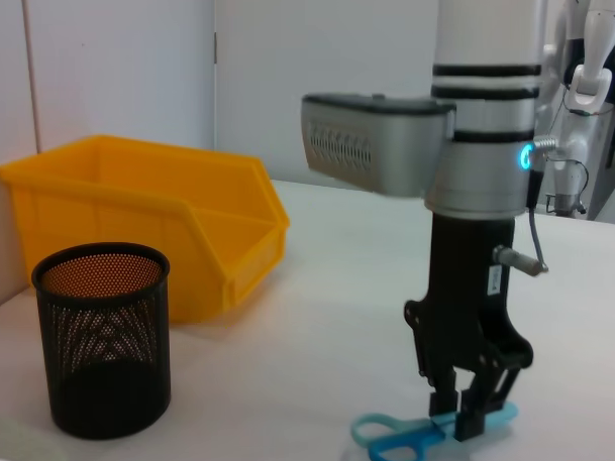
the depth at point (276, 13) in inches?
34.2 inches
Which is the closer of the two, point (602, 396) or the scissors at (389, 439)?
the scissors at (389, 439)
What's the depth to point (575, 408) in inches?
18.0 inches
